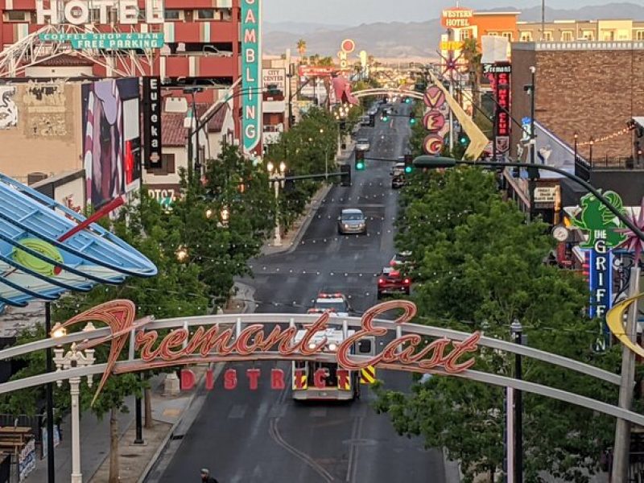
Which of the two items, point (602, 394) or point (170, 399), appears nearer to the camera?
point (602, 394)

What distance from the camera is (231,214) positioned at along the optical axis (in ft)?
220

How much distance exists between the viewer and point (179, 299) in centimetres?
4494

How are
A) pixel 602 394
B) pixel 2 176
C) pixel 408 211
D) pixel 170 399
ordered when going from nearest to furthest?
1. pixel 602 394
2. pixel 2 176
3. pixel 170 399
4. pixel 408 211

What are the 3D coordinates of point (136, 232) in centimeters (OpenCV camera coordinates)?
(-570, -28, 4828)

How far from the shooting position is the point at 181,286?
1834 inches

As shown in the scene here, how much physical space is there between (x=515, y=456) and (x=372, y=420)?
16.4m

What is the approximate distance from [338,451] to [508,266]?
8.44m

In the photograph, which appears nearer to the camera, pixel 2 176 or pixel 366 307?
pixel 2 176

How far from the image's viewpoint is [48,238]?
34.9m

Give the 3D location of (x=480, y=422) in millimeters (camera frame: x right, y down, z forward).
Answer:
(3484, 3961, 34469)

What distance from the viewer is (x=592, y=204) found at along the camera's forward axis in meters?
41.4

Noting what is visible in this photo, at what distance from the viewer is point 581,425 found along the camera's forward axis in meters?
33.9

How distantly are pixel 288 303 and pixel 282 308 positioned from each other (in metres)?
1.40

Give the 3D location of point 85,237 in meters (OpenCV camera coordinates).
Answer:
(-5.40, -0.10, 35.97)

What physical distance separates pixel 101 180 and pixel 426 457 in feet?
103

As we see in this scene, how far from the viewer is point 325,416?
48250 millimetres

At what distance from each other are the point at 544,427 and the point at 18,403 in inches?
536

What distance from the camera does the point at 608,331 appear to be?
41094 millimetres

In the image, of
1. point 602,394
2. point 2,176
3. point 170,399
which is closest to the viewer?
point 602,394

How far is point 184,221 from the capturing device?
60.0 metres

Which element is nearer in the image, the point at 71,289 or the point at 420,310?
the point at 71,289

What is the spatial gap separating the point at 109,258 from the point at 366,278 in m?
41.5
